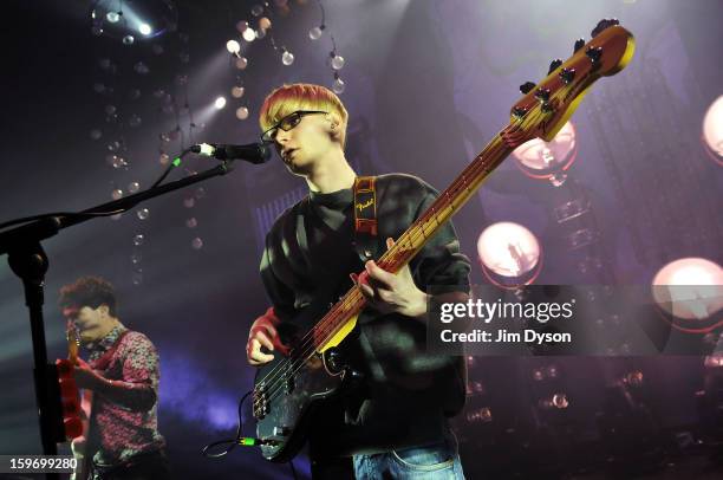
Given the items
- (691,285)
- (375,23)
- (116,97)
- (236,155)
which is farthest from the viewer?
(116,97)

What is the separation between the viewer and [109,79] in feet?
17.6

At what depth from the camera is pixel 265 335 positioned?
3191 mm

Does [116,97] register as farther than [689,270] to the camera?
Yes

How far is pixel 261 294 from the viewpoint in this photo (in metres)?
4.91

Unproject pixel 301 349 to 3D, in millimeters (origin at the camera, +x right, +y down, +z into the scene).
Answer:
(-288, 528, 2893)

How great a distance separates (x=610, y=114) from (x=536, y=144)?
48 centimetres

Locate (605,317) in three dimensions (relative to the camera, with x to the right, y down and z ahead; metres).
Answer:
(1.21, 0.38, 2.97)

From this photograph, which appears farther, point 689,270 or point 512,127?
point 689,270

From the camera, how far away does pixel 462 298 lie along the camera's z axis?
279cm

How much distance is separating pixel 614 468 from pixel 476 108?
247 centimetres

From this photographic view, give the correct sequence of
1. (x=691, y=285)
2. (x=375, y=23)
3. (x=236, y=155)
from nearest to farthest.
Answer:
(x=236, y=155) → (x=691, y=285) → (x=375, y=23)

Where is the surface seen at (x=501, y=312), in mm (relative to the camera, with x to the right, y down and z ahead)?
(650, 337, 2779)

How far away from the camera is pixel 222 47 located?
538cm

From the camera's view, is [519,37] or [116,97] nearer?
[519,37]

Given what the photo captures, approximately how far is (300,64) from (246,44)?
62 centimetres

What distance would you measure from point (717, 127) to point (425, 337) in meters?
2.19

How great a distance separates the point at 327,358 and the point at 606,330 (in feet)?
4.48

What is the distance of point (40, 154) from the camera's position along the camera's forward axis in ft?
18.1

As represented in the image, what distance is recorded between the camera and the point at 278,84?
494 cm

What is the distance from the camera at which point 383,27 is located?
4590 millimetres

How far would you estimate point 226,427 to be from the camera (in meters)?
4.82

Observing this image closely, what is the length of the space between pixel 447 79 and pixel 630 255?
1.72 meters
